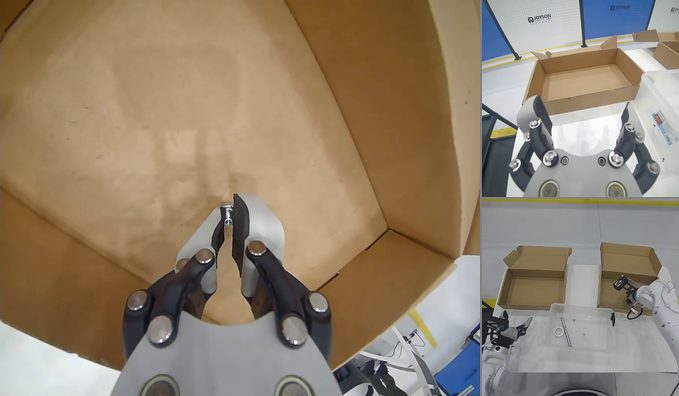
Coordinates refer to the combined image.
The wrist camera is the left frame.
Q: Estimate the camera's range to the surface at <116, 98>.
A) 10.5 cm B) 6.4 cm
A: A) 10.5 cm
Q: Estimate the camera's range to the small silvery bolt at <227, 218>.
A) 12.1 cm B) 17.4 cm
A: A) 12.1 cm
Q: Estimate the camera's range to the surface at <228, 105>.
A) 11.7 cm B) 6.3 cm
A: A) 11.7 cm
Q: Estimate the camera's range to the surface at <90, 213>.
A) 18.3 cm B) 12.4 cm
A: B) 12.4 cm
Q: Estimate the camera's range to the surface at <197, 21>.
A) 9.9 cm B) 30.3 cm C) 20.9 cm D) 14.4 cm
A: A) 9.9 cm
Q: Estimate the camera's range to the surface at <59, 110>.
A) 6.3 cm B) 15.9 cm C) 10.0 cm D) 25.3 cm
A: C) 10.0 cm
